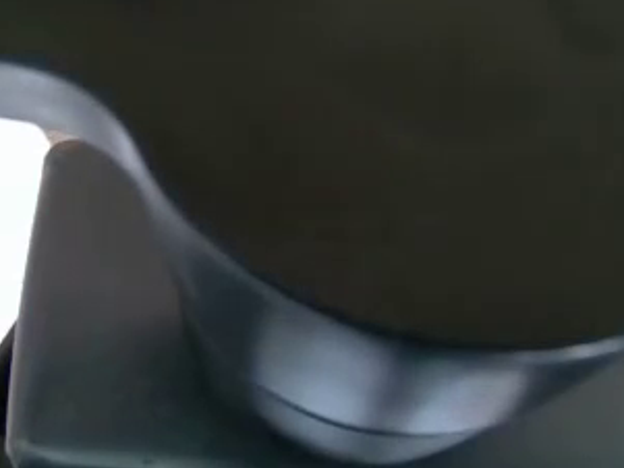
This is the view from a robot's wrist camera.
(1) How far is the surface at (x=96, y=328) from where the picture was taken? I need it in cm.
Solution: 7.5 cm
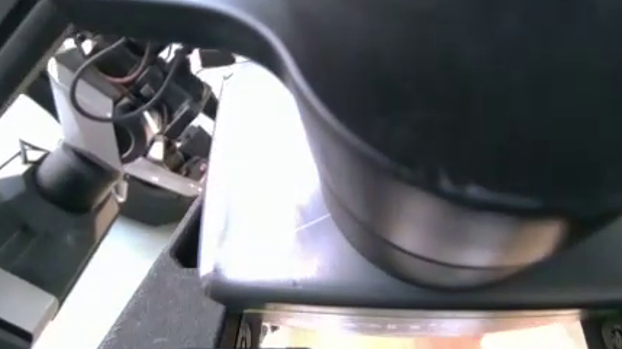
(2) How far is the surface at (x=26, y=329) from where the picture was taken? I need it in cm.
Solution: 49.8 cm
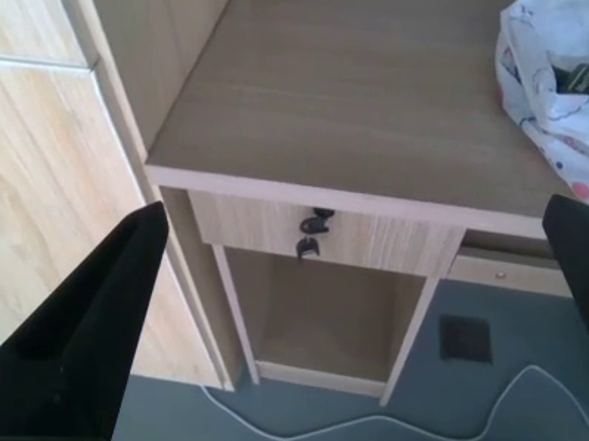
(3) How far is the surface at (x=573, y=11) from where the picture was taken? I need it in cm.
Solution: 55.4 cm
